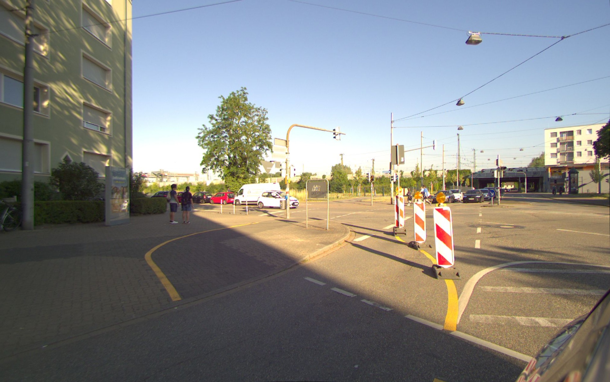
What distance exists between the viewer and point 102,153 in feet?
70.4

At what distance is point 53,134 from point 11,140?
2.24 m

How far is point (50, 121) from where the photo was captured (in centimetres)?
1673

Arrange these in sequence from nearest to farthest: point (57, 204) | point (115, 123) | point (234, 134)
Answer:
1. point (57, 204)
2. point (115, 123)
3. point (234, 134)

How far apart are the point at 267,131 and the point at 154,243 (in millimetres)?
38559

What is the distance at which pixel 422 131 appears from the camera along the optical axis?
169 feet

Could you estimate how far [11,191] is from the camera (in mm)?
12848

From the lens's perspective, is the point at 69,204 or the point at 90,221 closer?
the point at 69,204

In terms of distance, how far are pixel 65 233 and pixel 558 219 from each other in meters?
18.5

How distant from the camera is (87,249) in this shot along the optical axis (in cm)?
773

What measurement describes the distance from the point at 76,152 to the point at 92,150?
4.94ft

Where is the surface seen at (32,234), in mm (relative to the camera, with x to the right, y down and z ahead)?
(-8445, 1425, 9938)

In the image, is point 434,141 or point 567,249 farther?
point 434,141

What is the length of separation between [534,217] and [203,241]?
46.0ft

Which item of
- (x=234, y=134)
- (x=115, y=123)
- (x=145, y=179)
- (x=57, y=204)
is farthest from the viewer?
(x=234, y=134)

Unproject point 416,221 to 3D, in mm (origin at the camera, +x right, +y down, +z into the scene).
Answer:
(3114, 879, 8463)

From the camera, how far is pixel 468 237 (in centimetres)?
950

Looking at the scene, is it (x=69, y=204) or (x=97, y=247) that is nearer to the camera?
(x=97, y=247)

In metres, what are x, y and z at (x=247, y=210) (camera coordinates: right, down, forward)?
(-4.12, 1.72, 24.19)

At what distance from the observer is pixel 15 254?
7235 mm

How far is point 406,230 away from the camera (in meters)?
11.2

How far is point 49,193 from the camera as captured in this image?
13561mm

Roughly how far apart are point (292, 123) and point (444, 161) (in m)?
57.5
